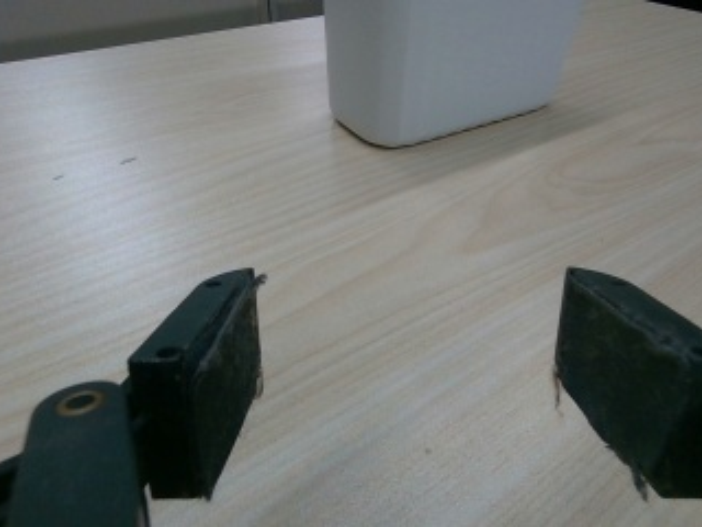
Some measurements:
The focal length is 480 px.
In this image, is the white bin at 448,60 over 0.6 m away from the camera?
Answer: Nope
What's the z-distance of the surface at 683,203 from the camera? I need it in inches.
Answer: 8.8 in
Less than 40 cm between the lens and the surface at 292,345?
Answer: Yep
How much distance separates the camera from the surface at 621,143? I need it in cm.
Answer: 27.2 cm
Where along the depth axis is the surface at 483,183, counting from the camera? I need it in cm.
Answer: 23.7 cm
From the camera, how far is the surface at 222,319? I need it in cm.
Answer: 8.1 cm
